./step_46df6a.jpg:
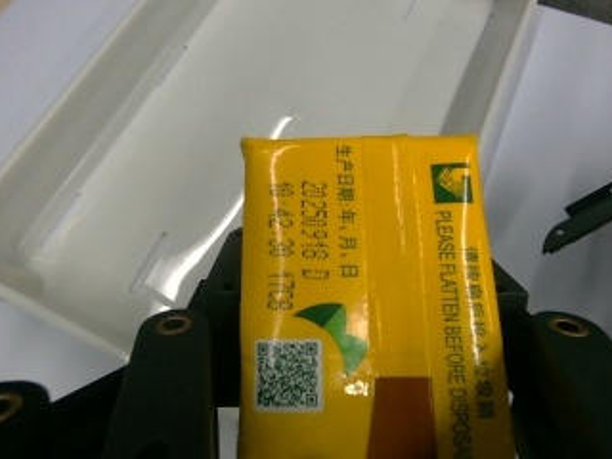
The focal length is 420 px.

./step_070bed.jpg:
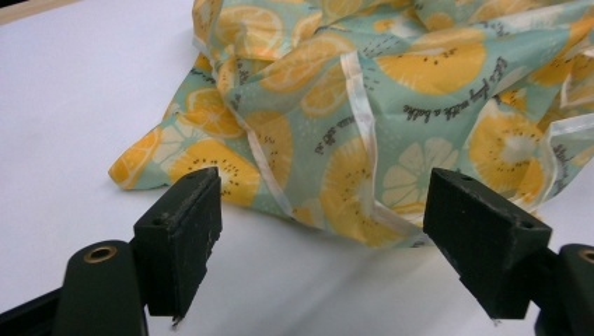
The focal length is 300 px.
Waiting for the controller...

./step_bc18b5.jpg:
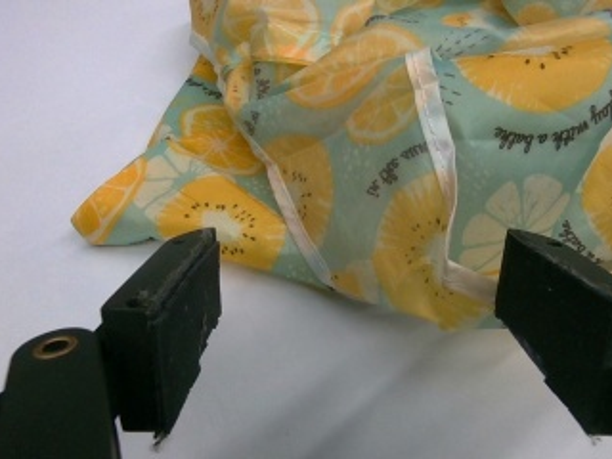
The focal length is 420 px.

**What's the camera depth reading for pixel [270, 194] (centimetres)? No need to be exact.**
17

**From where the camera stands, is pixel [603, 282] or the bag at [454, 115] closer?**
pixel [603, 282]

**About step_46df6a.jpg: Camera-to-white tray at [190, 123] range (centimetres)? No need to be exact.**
26

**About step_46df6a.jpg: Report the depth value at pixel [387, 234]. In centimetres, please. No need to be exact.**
7

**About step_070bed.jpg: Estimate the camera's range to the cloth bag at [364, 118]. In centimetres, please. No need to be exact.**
12

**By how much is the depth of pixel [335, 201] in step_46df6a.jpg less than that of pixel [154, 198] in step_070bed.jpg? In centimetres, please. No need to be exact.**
10

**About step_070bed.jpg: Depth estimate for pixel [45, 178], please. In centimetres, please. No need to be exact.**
18

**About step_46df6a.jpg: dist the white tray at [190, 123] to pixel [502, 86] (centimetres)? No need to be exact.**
18

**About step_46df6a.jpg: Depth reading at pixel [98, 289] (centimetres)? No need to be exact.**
22

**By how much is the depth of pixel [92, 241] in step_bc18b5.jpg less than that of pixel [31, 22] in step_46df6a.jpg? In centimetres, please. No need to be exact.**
11

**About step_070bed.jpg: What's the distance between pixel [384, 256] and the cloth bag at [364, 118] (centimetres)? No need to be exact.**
7

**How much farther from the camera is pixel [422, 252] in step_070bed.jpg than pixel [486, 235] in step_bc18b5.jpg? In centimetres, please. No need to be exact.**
2

